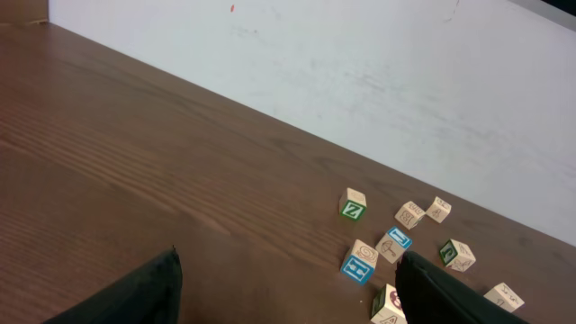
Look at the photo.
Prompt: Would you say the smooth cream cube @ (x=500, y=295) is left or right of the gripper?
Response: Right, as far as I can tell.

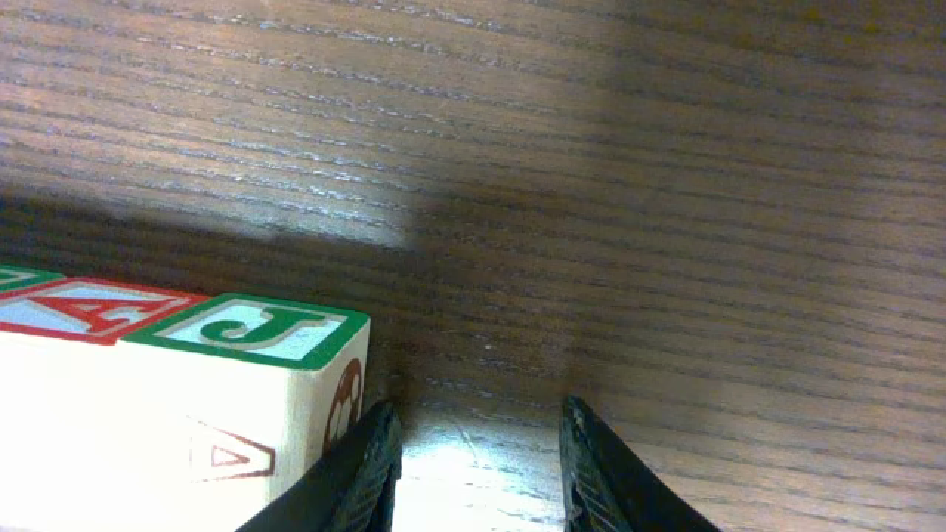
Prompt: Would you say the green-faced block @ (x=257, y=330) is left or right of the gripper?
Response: Left, as far as I can tell.

